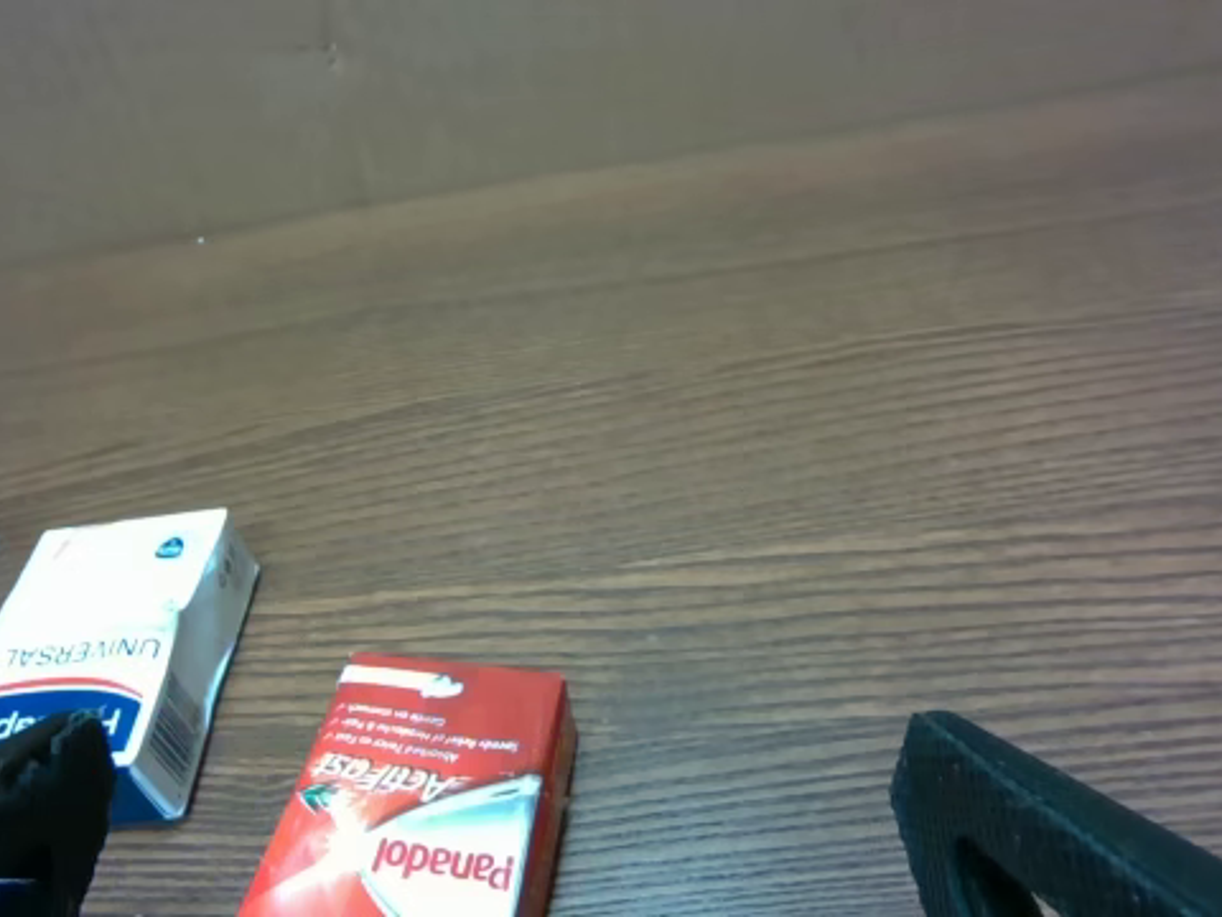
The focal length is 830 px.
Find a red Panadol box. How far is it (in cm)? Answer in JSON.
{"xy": [423, 803], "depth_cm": 21.0}
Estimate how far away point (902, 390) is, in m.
0.355
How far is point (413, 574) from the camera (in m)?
0.322
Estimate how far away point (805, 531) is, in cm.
30.6
